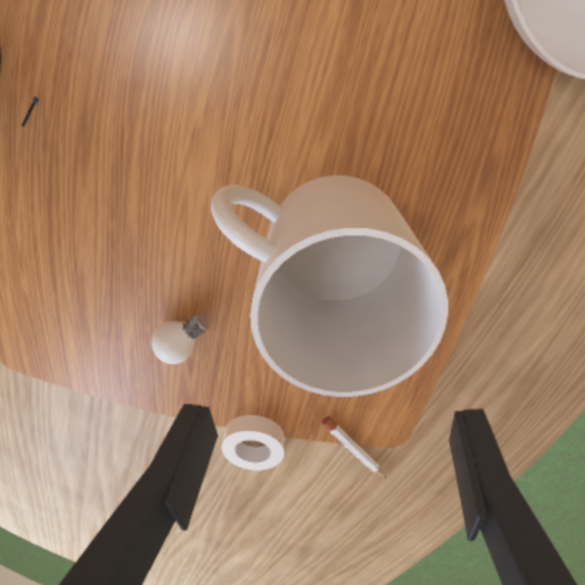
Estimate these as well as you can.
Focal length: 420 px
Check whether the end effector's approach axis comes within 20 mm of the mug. Nope.
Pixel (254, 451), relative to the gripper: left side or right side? Left.
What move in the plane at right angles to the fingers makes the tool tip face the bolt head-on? 212 mm left, 104 mm up.
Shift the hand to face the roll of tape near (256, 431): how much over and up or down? 75 mm left, 159 mm down.
